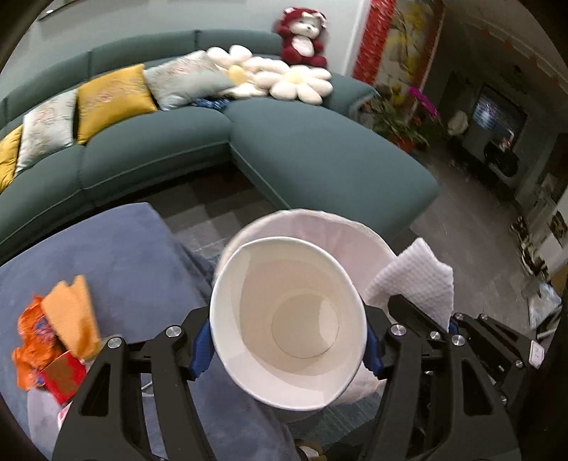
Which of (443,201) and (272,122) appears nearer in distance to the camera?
(272,122)

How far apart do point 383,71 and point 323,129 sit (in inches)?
56.52

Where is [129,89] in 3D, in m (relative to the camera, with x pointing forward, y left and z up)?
(0.712, 0.776, 0.705)

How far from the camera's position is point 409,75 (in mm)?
1714

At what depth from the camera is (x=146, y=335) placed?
0.23m

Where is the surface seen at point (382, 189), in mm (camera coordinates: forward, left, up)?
(662, -322, 136)

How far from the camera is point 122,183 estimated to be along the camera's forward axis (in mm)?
678

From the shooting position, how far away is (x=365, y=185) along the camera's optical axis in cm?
65.0

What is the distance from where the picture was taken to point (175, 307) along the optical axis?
0.27m

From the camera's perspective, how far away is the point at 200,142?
2.662 feet

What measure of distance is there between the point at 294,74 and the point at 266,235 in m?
1.37

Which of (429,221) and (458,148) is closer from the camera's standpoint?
(429,221)

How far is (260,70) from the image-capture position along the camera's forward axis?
1143mm

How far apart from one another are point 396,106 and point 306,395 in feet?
9.03

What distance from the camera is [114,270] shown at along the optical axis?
0.28 metres

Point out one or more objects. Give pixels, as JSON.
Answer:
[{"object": "empty red-and-white paper cup", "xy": [284, 312]}]

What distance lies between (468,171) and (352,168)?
141.42 inches

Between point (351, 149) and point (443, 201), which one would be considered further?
point (443, 201)
